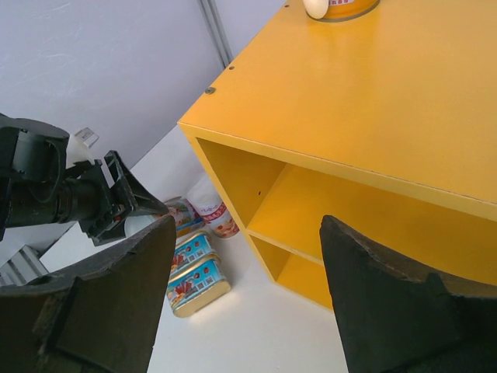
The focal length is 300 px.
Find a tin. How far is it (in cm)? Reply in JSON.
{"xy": [200, 284], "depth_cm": 46.6}
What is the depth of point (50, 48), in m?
0.589
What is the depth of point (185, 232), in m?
0.525
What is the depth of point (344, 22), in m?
0.249
